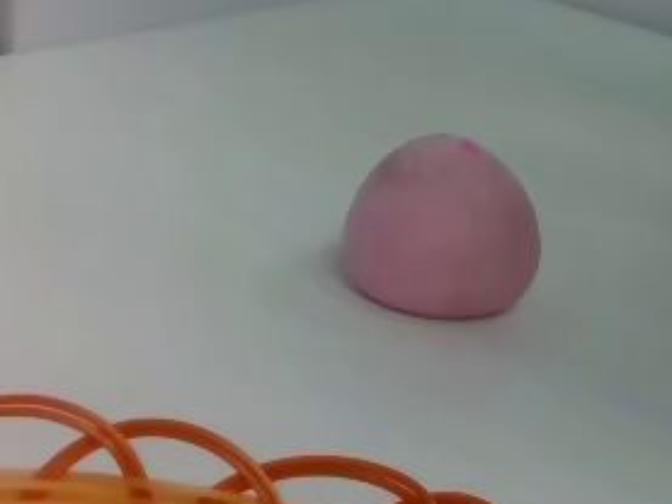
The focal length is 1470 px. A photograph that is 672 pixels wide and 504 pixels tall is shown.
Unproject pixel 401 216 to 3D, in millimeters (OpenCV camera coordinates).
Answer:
(20, -11, 451)

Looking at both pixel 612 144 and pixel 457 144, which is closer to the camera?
pixel 457 144

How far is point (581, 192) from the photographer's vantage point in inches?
23.14

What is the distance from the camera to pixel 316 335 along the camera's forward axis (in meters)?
0.434

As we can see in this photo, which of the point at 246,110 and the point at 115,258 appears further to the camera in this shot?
the point at 246,110

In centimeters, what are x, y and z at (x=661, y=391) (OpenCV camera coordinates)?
(9.7, 4.2, 43.5)

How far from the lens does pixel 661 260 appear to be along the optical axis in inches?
21.01

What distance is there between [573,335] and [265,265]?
10.0 centimetres

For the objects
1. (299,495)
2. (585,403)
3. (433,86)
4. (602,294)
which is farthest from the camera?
(433,86)

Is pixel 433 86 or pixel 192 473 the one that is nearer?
pixel 192 473

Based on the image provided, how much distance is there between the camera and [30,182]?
0.506 m

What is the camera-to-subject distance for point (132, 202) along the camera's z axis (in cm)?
50.5

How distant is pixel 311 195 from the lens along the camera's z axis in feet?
1.759

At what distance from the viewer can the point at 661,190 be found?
0.607 meters

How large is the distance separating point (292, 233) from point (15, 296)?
108 millimetres

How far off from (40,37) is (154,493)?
0.392m

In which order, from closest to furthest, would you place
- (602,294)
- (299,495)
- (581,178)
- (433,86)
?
(299,495), (602,294), (581,178), (433,86)

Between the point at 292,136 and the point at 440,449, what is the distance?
0.234 metres

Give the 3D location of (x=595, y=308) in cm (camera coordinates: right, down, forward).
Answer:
(8.6, 1.9, 48.5)

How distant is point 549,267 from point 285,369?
0.134 m

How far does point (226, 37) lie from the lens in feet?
2.334

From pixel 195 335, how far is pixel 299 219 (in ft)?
0.338

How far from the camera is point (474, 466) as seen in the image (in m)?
0.379
